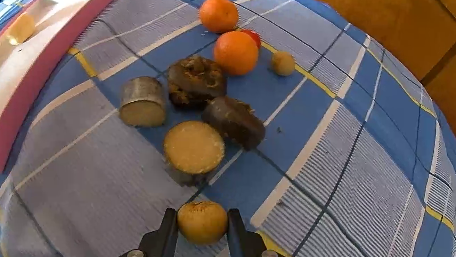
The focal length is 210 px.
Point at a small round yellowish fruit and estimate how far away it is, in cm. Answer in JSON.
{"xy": [203, 222], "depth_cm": 10.5}
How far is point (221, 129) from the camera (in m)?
0.127
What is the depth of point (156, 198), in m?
0.136
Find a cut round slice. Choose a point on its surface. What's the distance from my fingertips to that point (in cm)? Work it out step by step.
Where the fingertips would meet: at (203, 216), depth ≈ 12.9 cm
Cut round slice: at (194, 147), depth ≈ 12.3 cm
Ahead = object depth - fingertip depth = 12.3 - 12.9 = -0.6 cm
Right of the fingertips ≈ -0.5 cm
Down from the fingertips ≈ -4.2 cm
Straight-line distance = sqrt(ahead^2 + right^2 + down^2) = sqrt((-0.6)^2 + (-0.5)^2 + (-4.2)^2) = 4.3 cm
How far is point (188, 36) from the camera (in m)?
0.197
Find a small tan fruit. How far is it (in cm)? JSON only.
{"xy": [282, 63], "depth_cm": 17.1}
